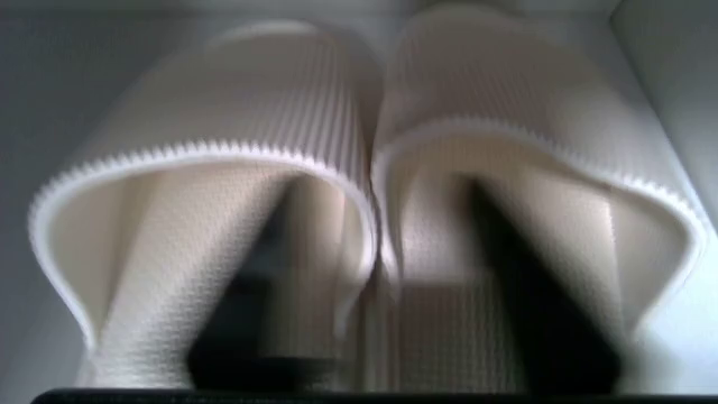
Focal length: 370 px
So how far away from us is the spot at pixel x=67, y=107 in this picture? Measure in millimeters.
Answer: 188 millimeters
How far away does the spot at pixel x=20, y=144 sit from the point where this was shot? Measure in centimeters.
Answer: 18.4 centimeters
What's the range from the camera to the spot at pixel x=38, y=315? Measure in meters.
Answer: 0.157 meters
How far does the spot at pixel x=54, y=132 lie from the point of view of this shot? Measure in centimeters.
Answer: 18.5 centimeters
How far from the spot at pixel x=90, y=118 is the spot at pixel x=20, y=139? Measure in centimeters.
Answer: 3.5 centimeters
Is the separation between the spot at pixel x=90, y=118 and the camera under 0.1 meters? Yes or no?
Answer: No
